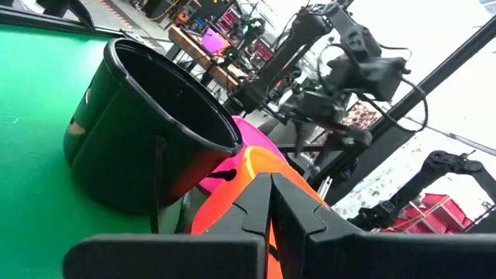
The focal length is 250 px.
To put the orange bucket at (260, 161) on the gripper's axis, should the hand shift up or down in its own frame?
down
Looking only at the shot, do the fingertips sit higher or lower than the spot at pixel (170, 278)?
higher
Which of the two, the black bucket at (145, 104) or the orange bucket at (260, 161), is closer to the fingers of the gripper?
the black bucket
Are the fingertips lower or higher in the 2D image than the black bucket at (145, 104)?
lower
